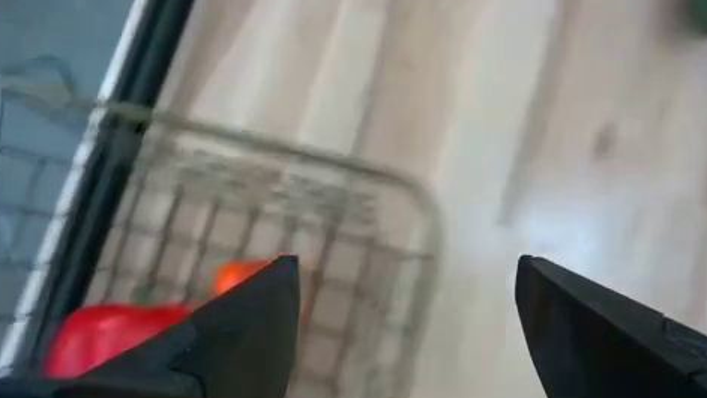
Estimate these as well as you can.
Between point (257, 316) and point (371, 186), what's closest to the camera? Answer in JSON.

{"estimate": "point (257, 316)"}

Out of point (267, 374) and point (83, 218), which one is the farther away? Answer in JSON.

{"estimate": "point (83, 218)"}

Work out how far point (575, 235) is from the camera's viewpoint. [inches] Answer in JSON.

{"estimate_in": 11.1}

At what distance from the camera does point (179, 2) appear? [inches] Answer in JSON.

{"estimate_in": 12.5}

4.7 in — is point (515, 260) closer than that to the camera? Answer in JSON.

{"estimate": false}

